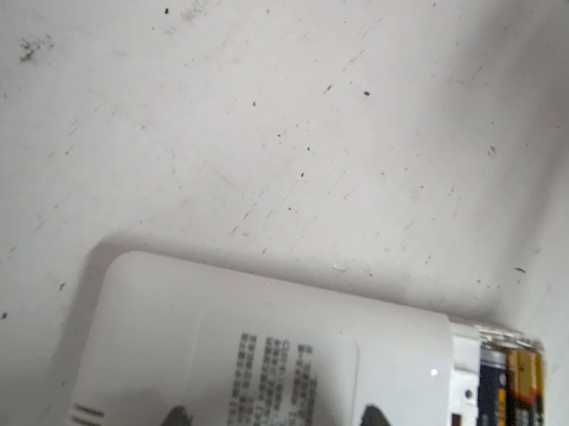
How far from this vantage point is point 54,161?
0.123 m

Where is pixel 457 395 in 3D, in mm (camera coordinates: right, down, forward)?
(46, 45, 117)

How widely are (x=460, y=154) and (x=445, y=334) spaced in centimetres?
6.1

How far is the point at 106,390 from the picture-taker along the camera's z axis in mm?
102

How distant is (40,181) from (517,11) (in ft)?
0.609

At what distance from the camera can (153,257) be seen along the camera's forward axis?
111 mm

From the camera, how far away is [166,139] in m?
0.130

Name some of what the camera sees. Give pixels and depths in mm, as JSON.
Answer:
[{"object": "white remote control", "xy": [261, 314], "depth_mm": 109}]

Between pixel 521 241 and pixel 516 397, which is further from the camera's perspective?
pixel 521 241

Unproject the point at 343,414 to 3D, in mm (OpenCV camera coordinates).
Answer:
(14, 46, 108)

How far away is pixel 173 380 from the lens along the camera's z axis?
0.104 metres

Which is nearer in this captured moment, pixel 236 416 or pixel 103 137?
pixel 236 416

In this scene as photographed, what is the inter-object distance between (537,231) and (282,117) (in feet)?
0.314

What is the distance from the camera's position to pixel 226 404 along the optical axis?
104 mm

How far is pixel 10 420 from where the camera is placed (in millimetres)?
109

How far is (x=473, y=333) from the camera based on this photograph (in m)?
0.124

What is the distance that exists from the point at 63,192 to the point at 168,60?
0.051 metres

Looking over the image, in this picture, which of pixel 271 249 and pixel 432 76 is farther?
pixel 432 76
